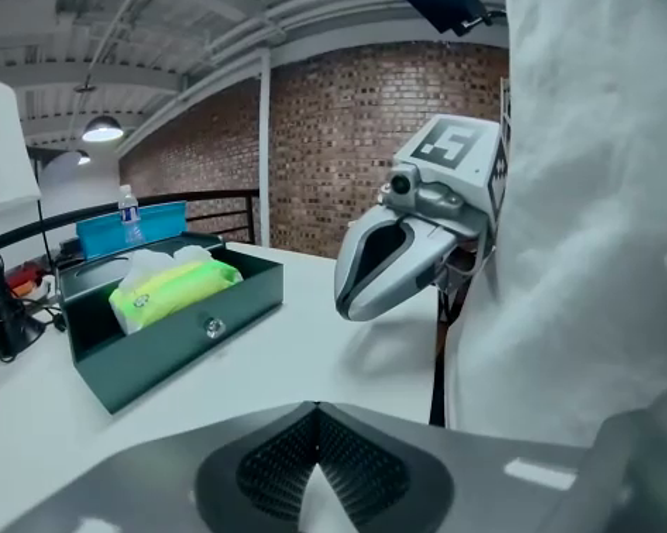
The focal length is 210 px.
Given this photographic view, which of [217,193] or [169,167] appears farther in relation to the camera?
[169,167]

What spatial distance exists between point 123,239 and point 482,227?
2.962ft

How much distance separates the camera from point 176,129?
2805 mm

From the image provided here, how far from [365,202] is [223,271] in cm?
193.3

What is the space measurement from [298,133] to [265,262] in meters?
2.298

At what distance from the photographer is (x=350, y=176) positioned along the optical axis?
6.585 ft

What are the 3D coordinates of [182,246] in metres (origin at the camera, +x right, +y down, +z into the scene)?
(-0.240, -0.040, 0.297)

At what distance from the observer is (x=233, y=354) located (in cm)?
18.5

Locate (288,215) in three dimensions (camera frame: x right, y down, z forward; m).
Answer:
(-0.505, -0.594, 2.385)

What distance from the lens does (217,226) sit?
9.115ft

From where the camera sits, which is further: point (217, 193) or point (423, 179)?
point (217, 193)

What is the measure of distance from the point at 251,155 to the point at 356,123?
1303 millimetres

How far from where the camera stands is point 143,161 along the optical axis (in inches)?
135.63

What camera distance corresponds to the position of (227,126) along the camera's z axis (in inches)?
95.03

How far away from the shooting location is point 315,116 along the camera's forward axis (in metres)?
1.973

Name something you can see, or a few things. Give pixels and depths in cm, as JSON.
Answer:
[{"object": "tissue pack", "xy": [174, 286], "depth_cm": 17.2}, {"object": "container", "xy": [182, 340], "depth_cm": 15.7}]

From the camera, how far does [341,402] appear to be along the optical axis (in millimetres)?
146

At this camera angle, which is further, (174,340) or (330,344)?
(330,344)
